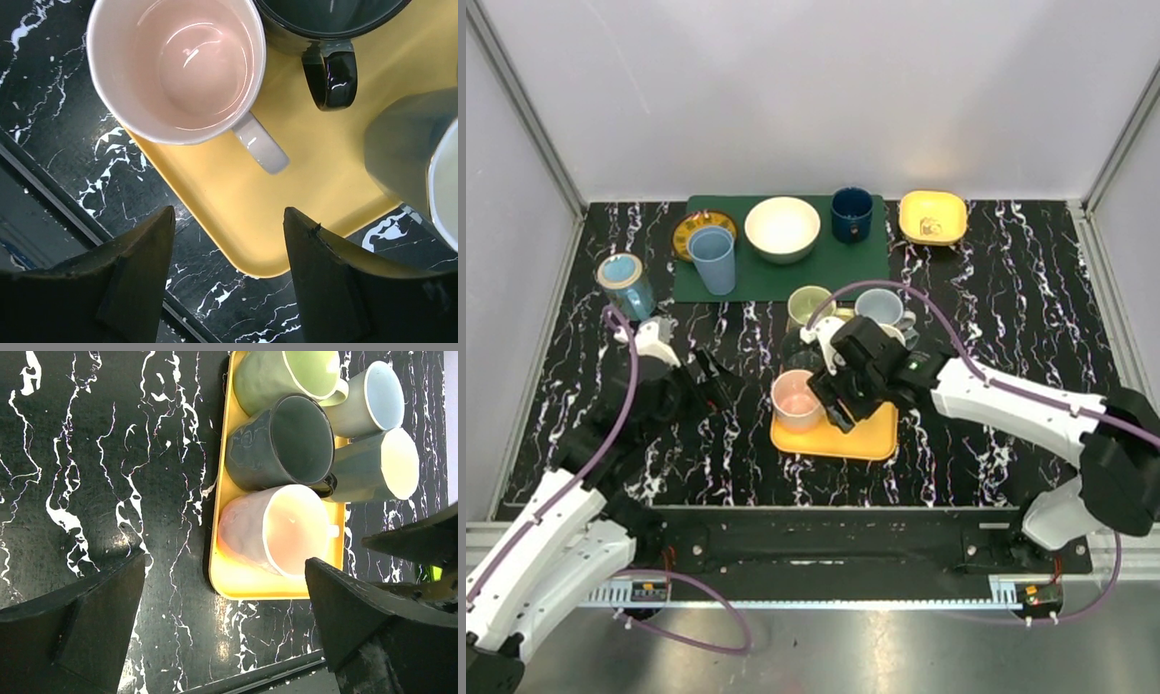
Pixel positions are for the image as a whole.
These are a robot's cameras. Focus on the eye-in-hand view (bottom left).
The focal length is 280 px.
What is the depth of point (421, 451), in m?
0.59
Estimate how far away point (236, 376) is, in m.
0.32
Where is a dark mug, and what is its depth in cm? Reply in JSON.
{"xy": [282, 440], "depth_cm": 33.5}
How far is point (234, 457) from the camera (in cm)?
29.7
